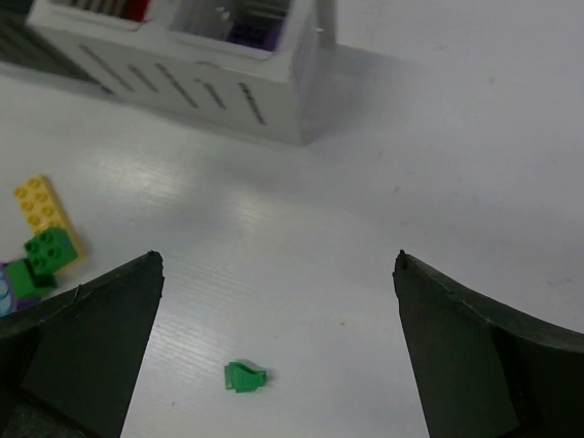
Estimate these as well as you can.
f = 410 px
distance from the bins at (x=201, y=61) to the small green brick at (x=245, y=377) ... 25 cm
d(pixel (x=35, y=90), pixel (x=341, y=32)) ... 32 cm
the bins at (x=201, y=61) depth (from camera) ... 25 cm
